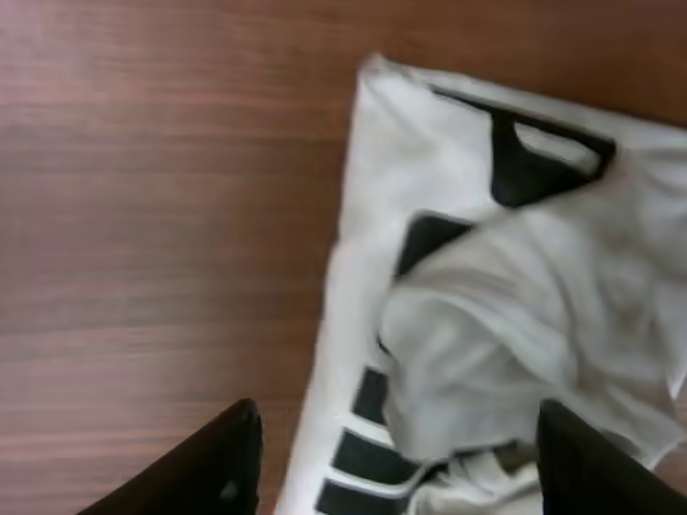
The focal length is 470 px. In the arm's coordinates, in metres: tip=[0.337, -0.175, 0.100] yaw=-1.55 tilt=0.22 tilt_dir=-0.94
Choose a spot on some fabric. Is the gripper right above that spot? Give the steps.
Fabric: at (454, 159)
Where the gripper would land: (353, 252)
Offset right in the image ≈ 0.031 m
Offset up in the image ≈ 0.044 m
Image right, in the arm's axes = (cos(yaw), sin(yaw)) = (cos(-1.55), sin(-1.55)) = (0.021, -1.000)
Image up, in the arm's axes = (-sin(yaw), cos(yaw)) = (1.000, 0.021)
Move = offset right · image right + offset up · image up = 0.031 · (0.021, -1.000) + 0.044 · (1.000, 0.021) = (0.045, -0.030) m
Target = tip + move = (0.337, -0.175) + (0.045, -0.030) = (0.382, -0.205) m
Distance to move = √(0.045² + (-0.030)²) = 0.054 m
Lined up (within 0.02 m)? 0.054 ≥ 0.02, so no
